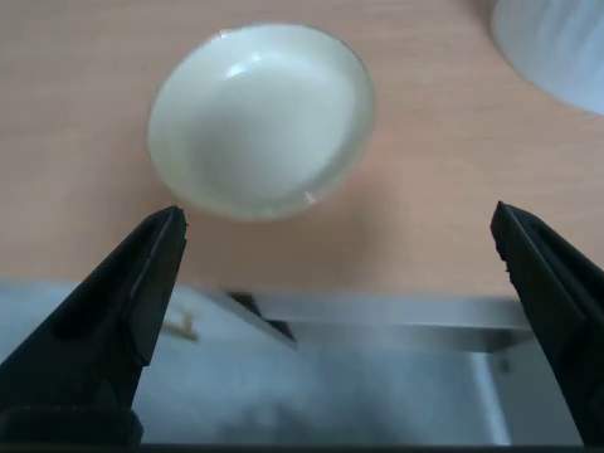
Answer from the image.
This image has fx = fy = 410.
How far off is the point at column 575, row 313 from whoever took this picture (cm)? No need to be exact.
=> 8 cm
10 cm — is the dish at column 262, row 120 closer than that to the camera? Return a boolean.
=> False
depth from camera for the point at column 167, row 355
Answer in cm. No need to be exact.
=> 97 cm
